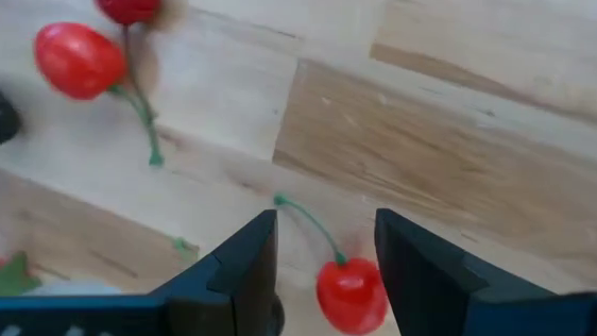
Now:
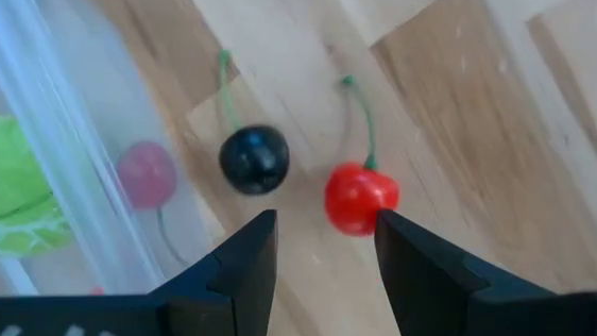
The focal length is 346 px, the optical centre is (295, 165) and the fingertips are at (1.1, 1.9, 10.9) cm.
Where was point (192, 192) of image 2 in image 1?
out of view
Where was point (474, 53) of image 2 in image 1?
[351, 106]
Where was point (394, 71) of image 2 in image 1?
[304, 165]
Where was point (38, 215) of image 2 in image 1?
out of view
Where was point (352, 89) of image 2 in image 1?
[287, 204]
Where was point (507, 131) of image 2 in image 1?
[433, 143]
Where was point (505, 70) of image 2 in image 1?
[387, 100]
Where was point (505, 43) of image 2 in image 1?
[368, 81]
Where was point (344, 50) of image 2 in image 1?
[256, 178]
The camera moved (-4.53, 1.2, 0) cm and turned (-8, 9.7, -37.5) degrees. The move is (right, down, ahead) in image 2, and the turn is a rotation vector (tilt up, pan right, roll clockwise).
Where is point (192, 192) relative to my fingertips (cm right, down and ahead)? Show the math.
Match in image 1: out of view, so can't triangulate
Depth by eye: about 14.6 cm
Right of the camera = (x - centre x) * depth / focal length = (192 - 295) * 14.6 / 346 = -4.3 cm
Down from the camera = (y - centre y) * depth / focal length = (192 - 165) * 14.6 / 346 = 1.1 cm
Offset = (right, down, depth) - fingertips = (-4.3, 1.1, 14.6) - (1.1, 1.9, 10.9) = (-5.4, -0.8, 3.7) cm
Between the fingers? no
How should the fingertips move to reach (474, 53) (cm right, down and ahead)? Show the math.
Match in image 1: (351, 106)
Lens distortion: small
Corrected for the turn = (351, 106) rotated by (8, -9.7, 37.5) degrees = (336, 89)
Disparity in x = 336 - 474 = -138 px
Pixels from centre = 336 - 295 = 41 px
Depth = (focal length * move right - pixels from centre * move ahead) / disparity = (346 * (-4.53) - 41 * 0) / (-138) = (-1567.38 - 0) / (-138) = -1567.38 / (-138) = 11.4 cm
Right of the camera = (x - centre x) * depth / focal length = (474 - 295) * 11.4 / 346 = 5.9 cm
Down from the camera = (y - centre y) * depth / focal length = (53 - 165) * 11.4 / 346 = -3.7 cm
Offset = (right, down, depth) - fingertips = (5.9, -3.7, 11.4) - (1.1, 1.9, 10.9) = (4.8, -5.6, 0.5) cm
Between the fingers? no
